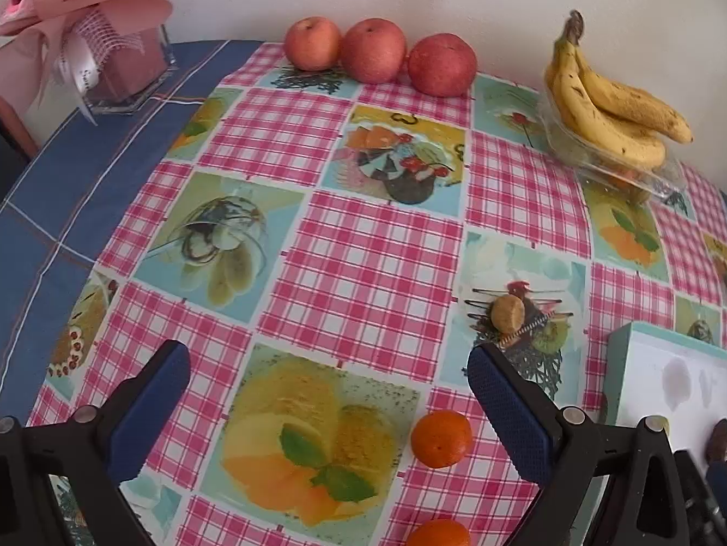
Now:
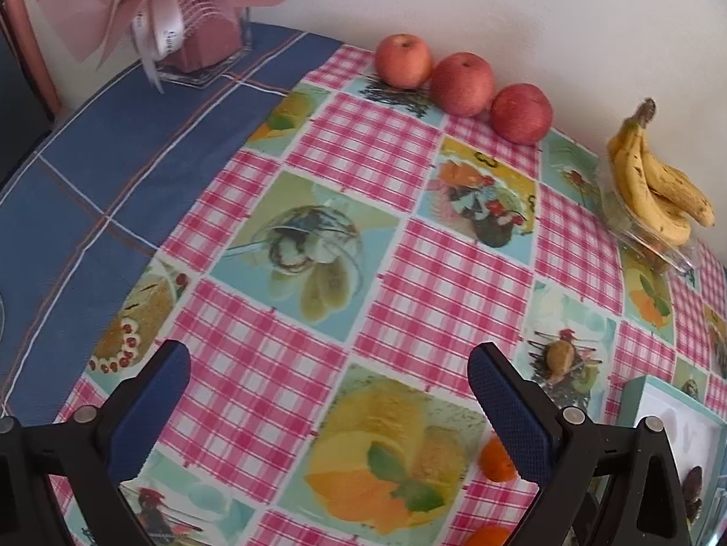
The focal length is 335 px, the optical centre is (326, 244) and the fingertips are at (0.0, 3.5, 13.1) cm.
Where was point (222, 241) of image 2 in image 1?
[144, 245]
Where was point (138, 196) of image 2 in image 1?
[80, 219]
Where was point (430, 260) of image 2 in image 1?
[337, 229]
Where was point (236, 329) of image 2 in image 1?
[154, 322]
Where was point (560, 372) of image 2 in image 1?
[510, 331]
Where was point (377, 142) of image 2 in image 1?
[283, 126]
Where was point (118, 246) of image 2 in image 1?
[66, 266]
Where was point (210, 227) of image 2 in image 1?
[135, 235]
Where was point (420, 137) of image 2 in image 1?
[329, 111]
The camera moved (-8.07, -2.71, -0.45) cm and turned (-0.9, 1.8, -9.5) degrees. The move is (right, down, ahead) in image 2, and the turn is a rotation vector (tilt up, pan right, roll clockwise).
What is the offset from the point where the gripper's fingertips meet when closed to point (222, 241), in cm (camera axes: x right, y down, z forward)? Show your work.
Same point in image 1: (144, 245)
Lens distortion: too large to triangulate
Estimated depth ≈ 25.9 cm
Right of the camera ≈ -8.3 cm
Down from the camera ≈ -0.3 cm
Offset = (right, down, depth) − fingertips = (-8.3, -0.3, 25.9) − (0.0, 3.5, 13.1) = (-8.3, -3.8, 12.8) cm
Between the fingers? no
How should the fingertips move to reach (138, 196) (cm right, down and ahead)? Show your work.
Same point in image 1: (80, 219)
Lens distortion: too large to triangulate
Estimated depth ≈ 27.6 cm
Right of the camera ≈ -17.6 cm
Down from the camera ≈ -4.5 cm
Offset = (right, down, depth) − fingertips = (-17.6, -4.5, 27.6) − (0.0, 3.5, 13.1) = (-17.6, -8.0, 14.5) cm
Between the fingers? no
